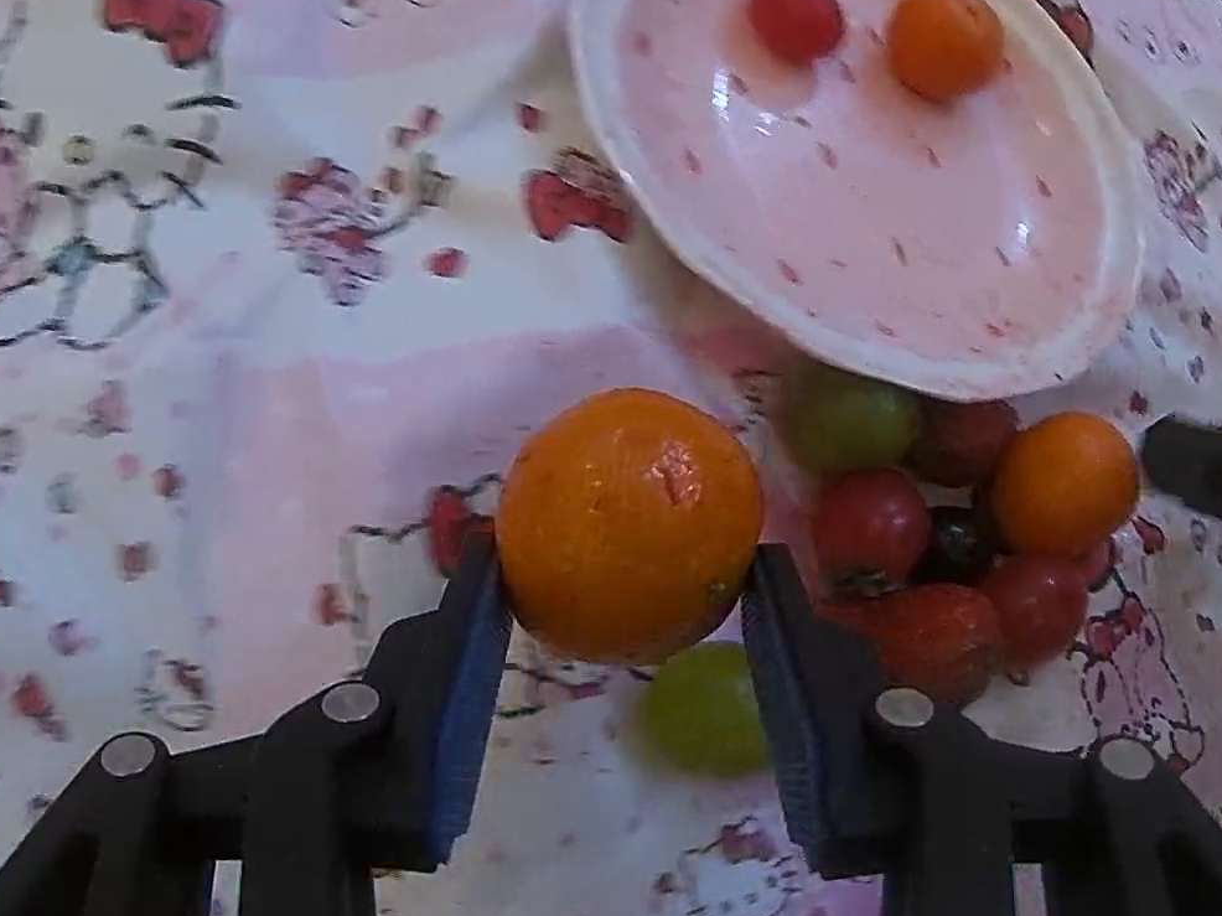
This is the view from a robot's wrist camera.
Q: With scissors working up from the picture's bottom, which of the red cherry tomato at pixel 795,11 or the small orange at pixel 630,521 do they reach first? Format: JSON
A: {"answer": "the small orange"}
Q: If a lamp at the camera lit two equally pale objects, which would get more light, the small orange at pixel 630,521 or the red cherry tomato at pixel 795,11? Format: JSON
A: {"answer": "the small orange"}
